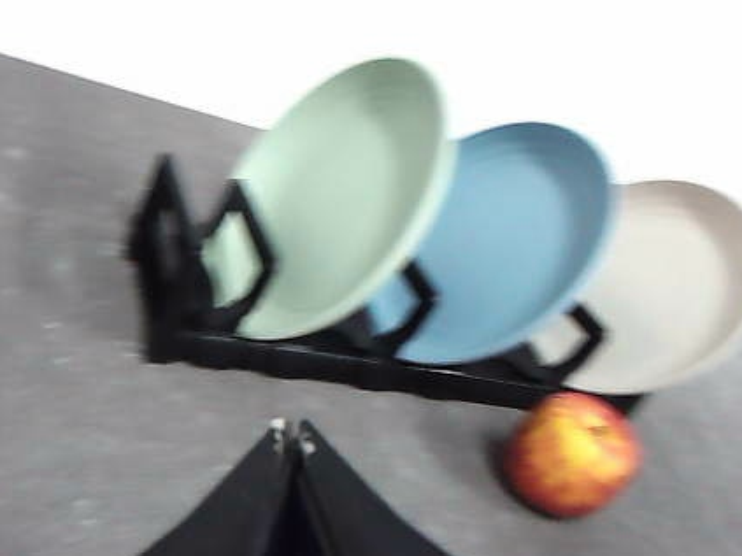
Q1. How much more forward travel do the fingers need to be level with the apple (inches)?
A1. 11.3in

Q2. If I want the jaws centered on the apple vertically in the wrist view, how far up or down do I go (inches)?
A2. 7.1in down

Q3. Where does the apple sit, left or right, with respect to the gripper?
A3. Right

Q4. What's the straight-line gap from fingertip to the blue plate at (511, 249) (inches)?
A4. 17.6in

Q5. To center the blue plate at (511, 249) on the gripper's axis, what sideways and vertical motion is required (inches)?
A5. 6.0in right, then 3.8in down

